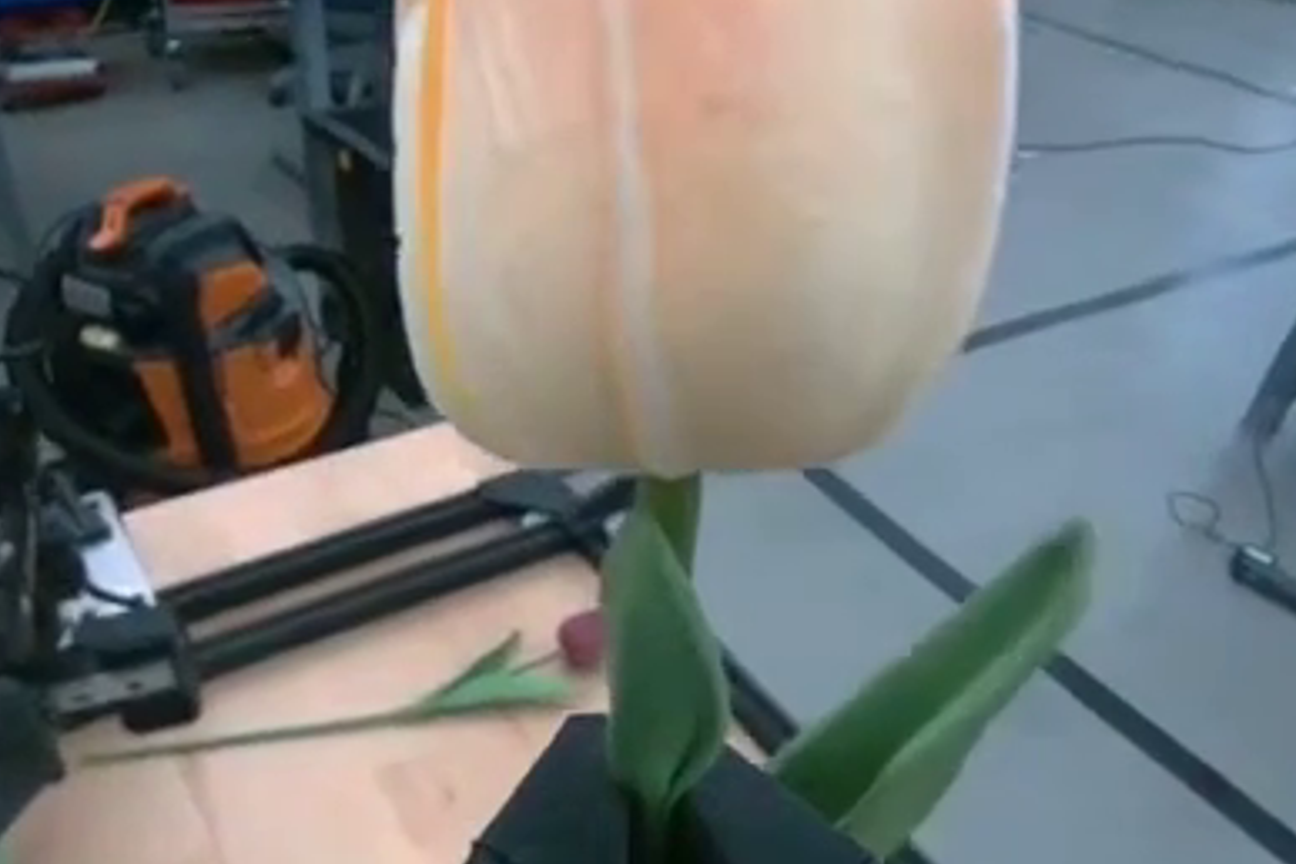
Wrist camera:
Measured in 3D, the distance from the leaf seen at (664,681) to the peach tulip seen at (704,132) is 45 millimetres.
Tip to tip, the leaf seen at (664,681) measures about 24 millimetres.
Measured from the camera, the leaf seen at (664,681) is 95 millimetres away.
